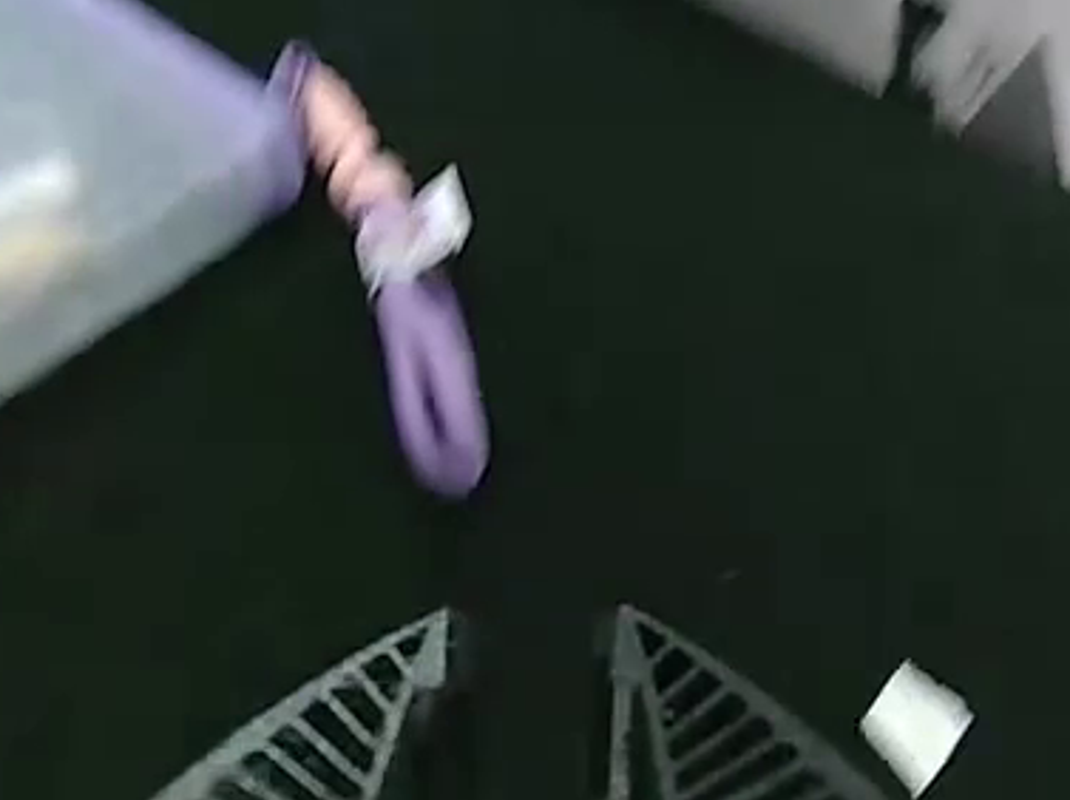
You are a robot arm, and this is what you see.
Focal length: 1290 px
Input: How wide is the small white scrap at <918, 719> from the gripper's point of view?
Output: The small white scrap at <918, 719>: about 20 mm.
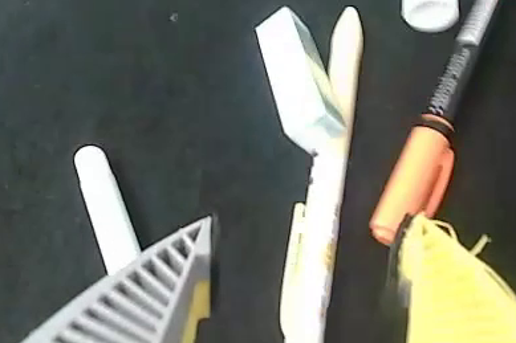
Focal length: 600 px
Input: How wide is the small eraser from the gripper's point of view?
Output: The small eraser: about 22 mm.
